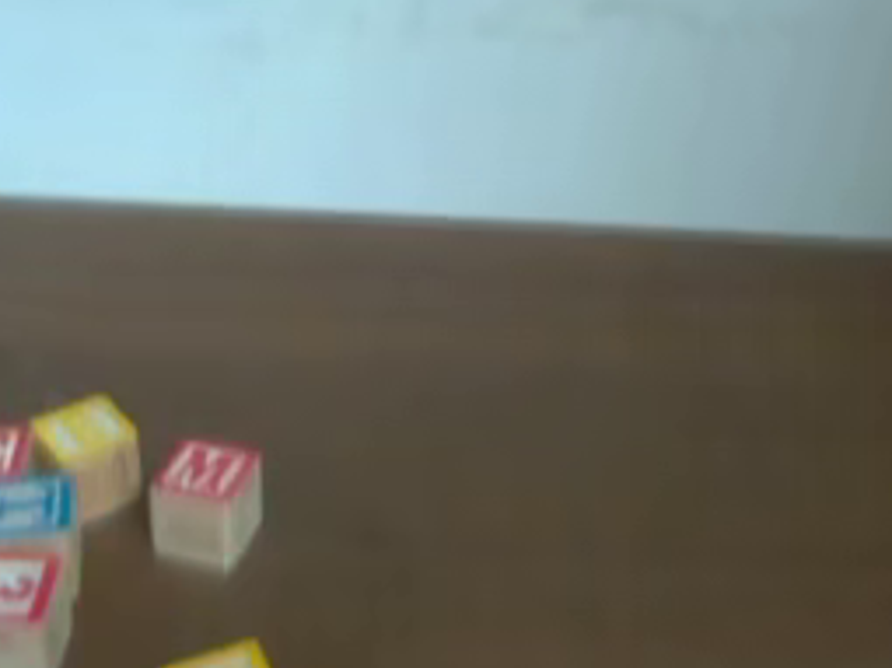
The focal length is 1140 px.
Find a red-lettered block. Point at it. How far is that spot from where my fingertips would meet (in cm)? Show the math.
Where the fingertips would meet: at (435, 644), depth ≈ 9.5 cm
Red-lettered block: at (211, 477), depth ≈ 40.5 cm
Ahead = object depth − fingertip depth = 40.5 − 9.5 = 31.0 cm
Right of the fingertips ≈ -8.0 cm
Down from the fingertips ≈ 5.4 cm
Total distance = √(ahead² + right² + down²) = √(31.0² + (-8.0)² + 5.4²) = 32.5 cm
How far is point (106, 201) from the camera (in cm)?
66.7
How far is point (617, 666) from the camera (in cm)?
37.6
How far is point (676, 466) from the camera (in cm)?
47.2
